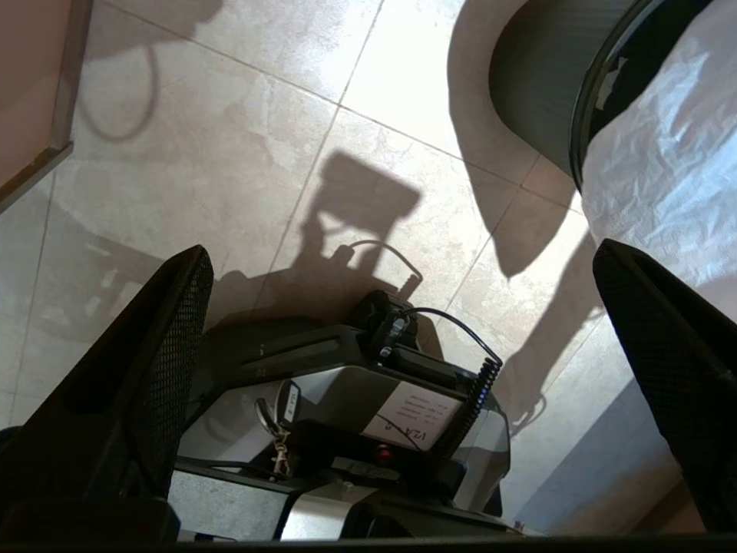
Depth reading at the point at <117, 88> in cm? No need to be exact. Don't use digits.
sixty centimetres

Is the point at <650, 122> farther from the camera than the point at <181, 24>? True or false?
false

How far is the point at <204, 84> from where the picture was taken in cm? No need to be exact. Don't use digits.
sixty-one centimetres

